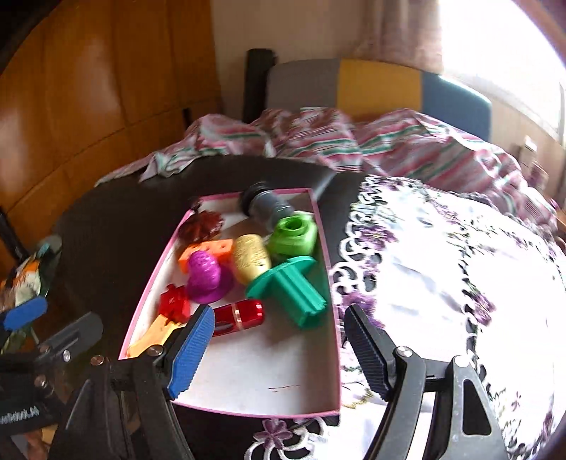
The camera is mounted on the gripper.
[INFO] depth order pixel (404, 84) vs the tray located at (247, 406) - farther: Pixel (404, 84)
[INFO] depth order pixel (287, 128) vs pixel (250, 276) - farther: Pixel (287, 128)
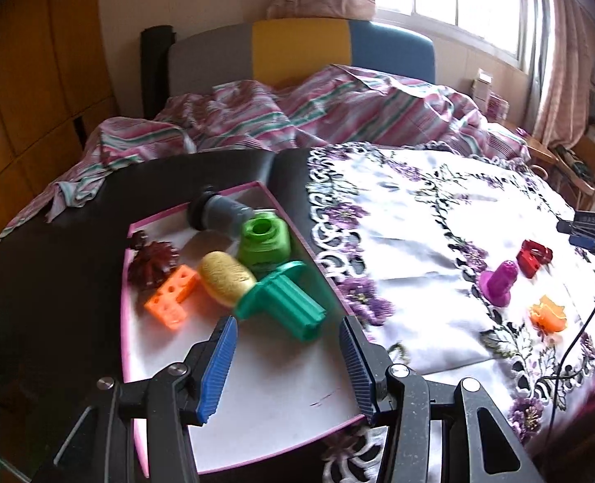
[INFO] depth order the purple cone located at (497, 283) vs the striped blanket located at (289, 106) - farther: The striped blanket
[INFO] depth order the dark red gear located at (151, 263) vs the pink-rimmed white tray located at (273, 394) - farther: The dark red gear
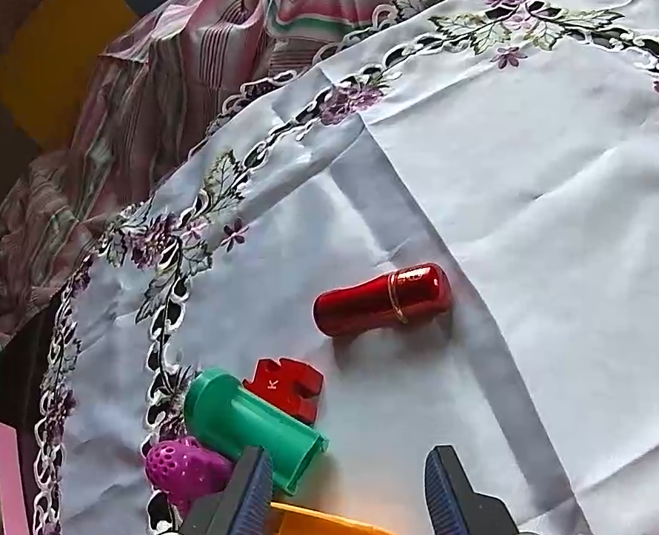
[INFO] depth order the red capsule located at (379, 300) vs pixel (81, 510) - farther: Pixel (81, 510)
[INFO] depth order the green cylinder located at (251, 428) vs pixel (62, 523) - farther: Pixel (62, 523)
